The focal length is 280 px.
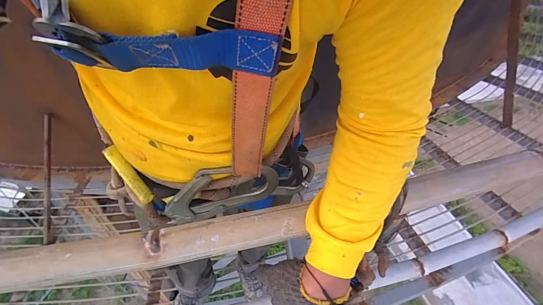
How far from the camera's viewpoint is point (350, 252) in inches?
12.91

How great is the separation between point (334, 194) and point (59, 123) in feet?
4.597

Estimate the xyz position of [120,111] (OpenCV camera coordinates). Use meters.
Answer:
(-0.174, -0.047, 0.323)

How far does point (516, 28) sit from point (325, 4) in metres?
1.744

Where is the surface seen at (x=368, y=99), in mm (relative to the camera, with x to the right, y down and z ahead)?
(100, -54, 289)

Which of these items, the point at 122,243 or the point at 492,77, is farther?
the point at 492,77

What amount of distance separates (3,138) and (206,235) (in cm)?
206.1

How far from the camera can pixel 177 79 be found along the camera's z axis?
10.59 inches

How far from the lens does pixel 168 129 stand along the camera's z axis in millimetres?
334

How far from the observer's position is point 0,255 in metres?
0.328

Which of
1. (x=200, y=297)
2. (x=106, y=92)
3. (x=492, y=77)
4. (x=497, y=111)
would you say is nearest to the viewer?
(x=106, y=92)

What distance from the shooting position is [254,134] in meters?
0.321

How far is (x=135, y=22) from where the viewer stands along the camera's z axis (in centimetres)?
22.5

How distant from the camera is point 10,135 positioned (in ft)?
5.745

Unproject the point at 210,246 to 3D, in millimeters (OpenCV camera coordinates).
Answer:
(-76, 118, 350)

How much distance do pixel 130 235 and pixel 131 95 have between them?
0.181 meters

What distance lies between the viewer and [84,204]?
228.9 centimetres

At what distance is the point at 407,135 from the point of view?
31.1 centimetres

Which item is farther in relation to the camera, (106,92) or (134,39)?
(106,92)

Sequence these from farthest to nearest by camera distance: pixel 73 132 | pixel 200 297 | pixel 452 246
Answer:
pixel 73 132, pixel 200 297, pixel 452 246

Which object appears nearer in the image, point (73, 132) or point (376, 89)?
point (376, 89)

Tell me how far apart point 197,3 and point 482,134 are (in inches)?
80.42

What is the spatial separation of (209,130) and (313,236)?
0.179 m
